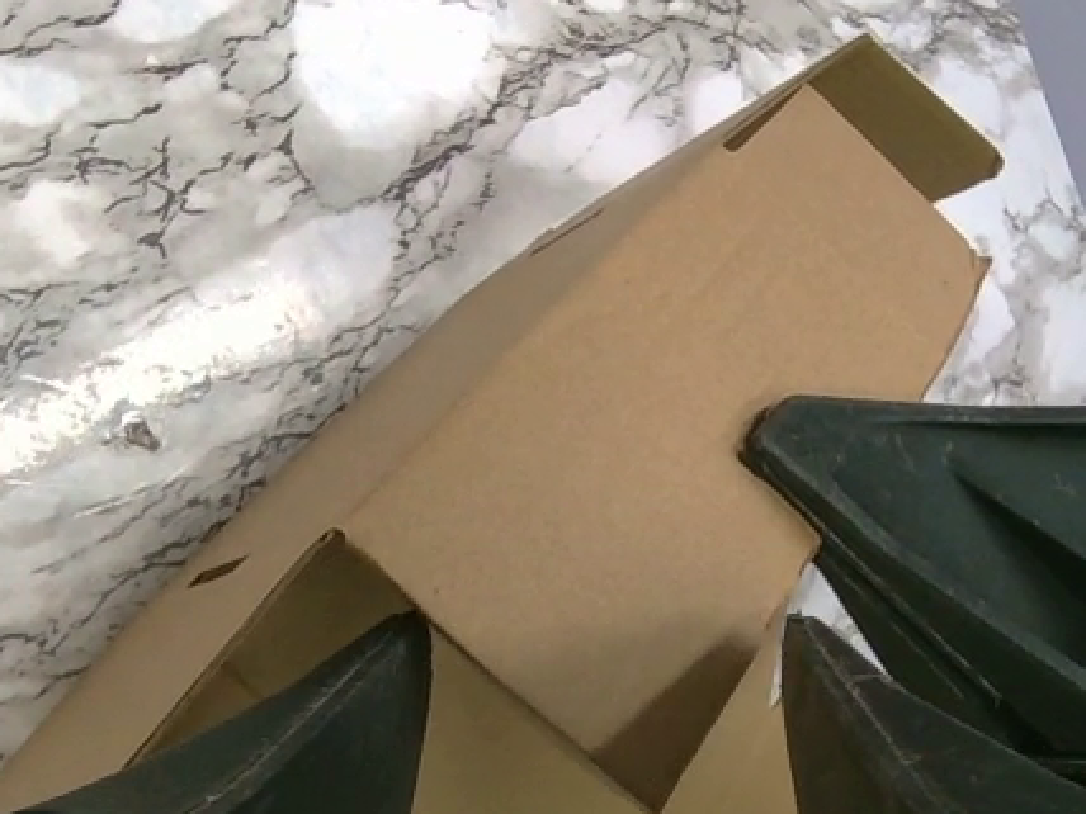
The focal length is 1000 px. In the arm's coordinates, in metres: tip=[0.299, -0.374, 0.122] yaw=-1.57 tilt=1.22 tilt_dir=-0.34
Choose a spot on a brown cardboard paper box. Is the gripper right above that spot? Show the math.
Brown cardboard paper box: pixel (534, 478)
Going straight down, the gripper lands at: (603, 639)
Offset right in the picture: about -0.014 m
Offset up in the picture: about 0.022 m
Picture right, in the arm's axes = (cos(yaw), sin(yaw)) = (cos(-1.57), sin(-1.57)) = (0.001, -1.000)
Picture up, in the arm's axes = (-sin(yaw), cos(yaw)) = (1.000, 0.001)
Move = offset right * picture right + offset up * picture up = -0.014 * (0.001, -1.000) + 0.022 * (1.000, 0.001) = (0.022, 0.014) m
Goal = tip + move = (0.299, -0.374) + (0.022, 0.014) = (0.321, -0.360) m
Distance to move = sqrt(0.022^2 + 0.014^2) = 0.026 m
Lined up (within 0.02 m)? 0.026 >= 0.02, so no
